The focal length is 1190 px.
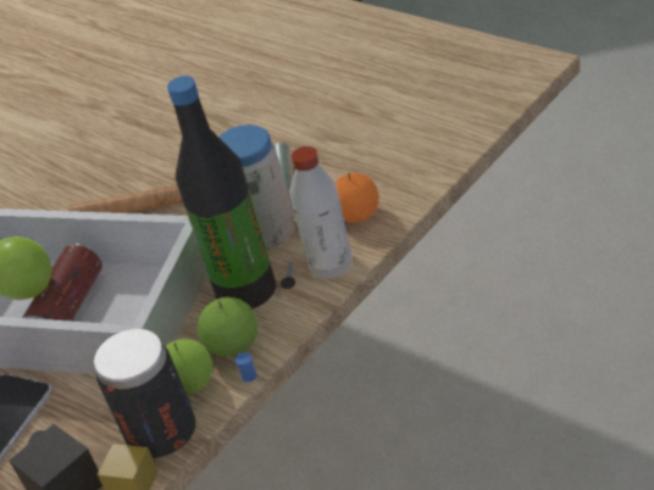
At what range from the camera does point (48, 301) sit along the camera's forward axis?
4.668 ft

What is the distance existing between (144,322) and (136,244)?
196 mm

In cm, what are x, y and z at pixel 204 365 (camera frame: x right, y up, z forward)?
(-13.5, -13.3, 131.5)

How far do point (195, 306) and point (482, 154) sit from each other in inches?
17.01

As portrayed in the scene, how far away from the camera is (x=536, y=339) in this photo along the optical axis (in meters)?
2.43

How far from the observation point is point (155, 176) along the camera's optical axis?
1.67 meters

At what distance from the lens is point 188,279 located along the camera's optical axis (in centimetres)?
143.9

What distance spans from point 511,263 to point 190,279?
1299 millimetres

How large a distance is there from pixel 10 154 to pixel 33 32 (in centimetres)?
35.1

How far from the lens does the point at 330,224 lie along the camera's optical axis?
139.4 cm

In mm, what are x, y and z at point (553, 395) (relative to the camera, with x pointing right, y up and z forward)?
(444, -295, 2309)

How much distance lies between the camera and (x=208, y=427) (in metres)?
1.30

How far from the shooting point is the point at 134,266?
152.5 cm

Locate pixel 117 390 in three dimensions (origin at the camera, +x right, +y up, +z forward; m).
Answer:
(-0.212, -0.148, 1.210)

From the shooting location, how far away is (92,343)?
53.30 inches

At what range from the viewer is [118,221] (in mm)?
1485

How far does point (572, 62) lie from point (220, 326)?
69.1 centimetres
